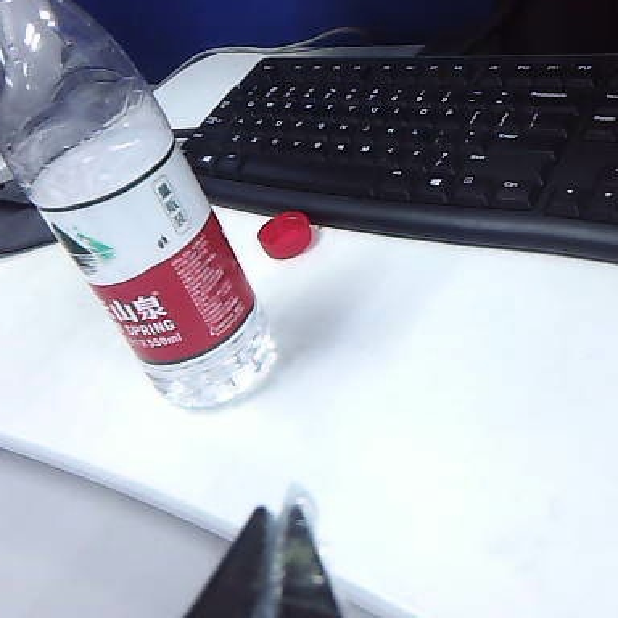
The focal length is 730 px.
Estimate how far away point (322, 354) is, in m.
0.367
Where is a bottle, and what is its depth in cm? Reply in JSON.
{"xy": [79, 127], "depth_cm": 26.9}
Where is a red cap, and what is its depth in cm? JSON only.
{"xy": [287, 235], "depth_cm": 44.5}
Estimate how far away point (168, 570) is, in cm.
32.4
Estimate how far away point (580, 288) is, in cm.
35.3
